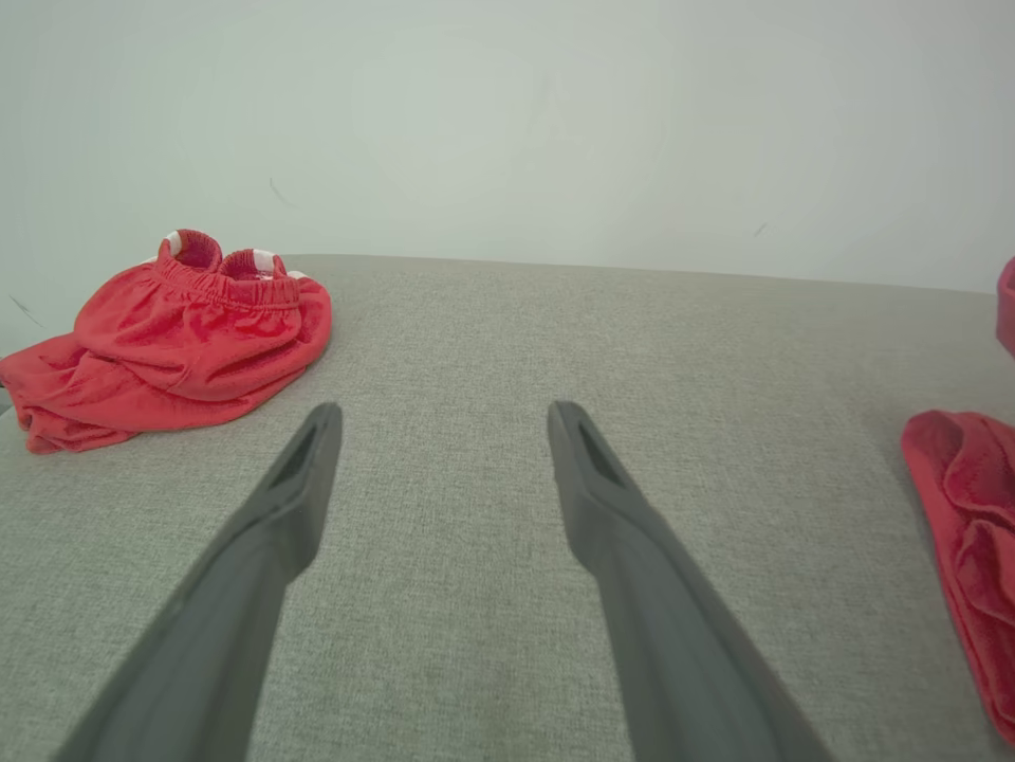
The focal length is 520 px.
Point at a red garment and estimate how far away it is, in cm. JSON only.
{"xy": [200, 331], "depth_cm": 28.1}
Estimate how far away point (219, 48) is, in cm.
54.8
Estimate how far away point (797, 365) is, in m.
0.302
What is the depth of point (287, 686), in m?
0.174
